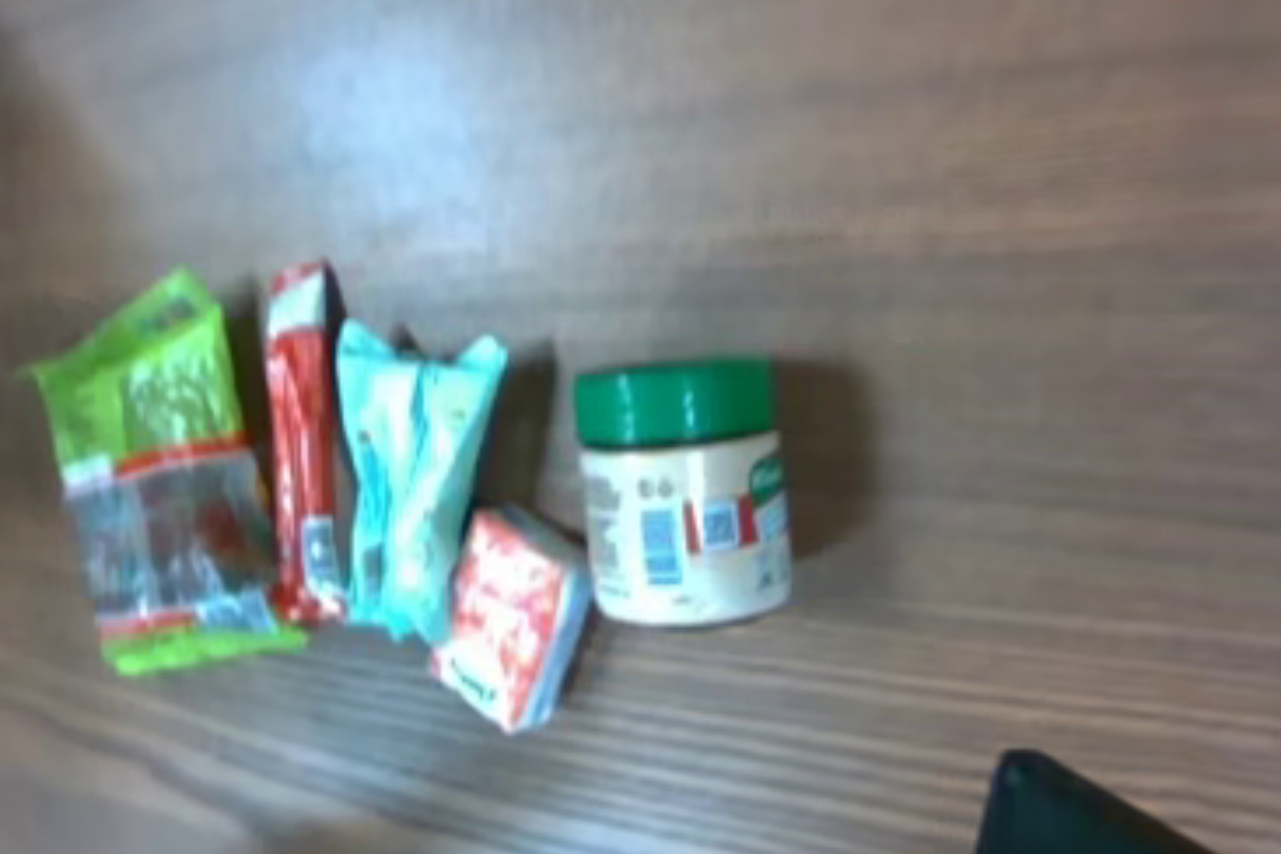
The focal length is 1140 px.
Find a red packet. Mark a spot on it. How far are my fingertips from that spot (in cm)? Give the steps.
Where the fingertips would meet: at (473, 802), depth ≈ 9.5 cm
Red packet: at (313, 579), depth ≈ 46.8 cm
Ahead = object depth − fingertip depth = 46.8 − 9.5 = 37.3 cm
Right of the fingertips ≈ -6.7 cm
Down from the fingertips ≈ 4.5 cm
Distance = √(ahead² + right² + down²) = √(37.3² + (-6.7)² + 4.5²) = 38.2 cm
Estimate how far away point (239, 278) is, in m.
0.526
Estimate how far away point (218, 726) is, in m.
0.563
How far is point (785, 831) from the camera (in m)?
0.416
